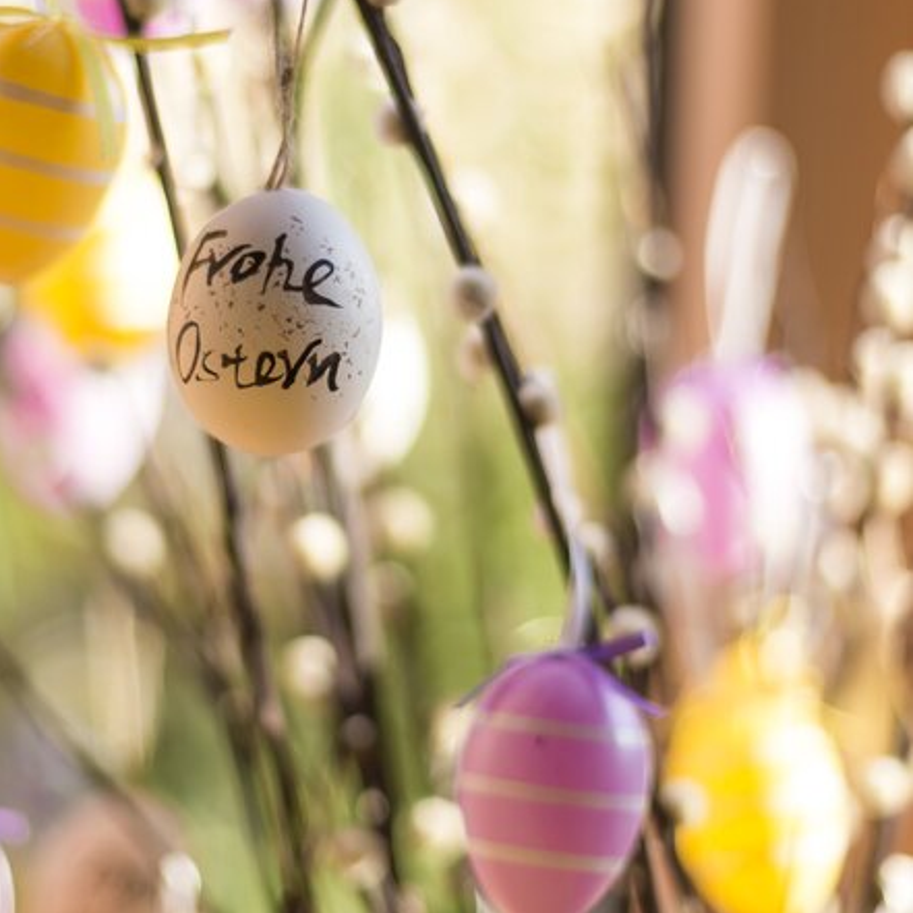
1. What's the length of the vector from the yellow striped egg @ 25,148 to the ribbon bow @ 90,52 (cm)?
2.8
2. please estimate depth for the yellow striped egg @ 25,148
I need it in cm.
61.2
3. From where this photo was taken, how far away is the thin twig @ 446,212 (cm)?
58.1
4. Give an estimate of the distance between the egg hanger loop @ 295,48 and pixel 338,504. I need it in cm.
15.0
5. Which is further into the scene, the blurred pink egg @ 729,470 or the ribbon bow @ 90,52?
blurred pink egg
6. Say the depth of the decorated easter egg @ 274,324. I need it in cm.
55.7
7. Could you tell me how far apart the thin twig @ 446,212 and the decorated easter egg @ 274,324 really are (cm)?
5.0
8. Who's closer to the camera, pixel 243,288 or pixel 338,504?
pixel 243,288
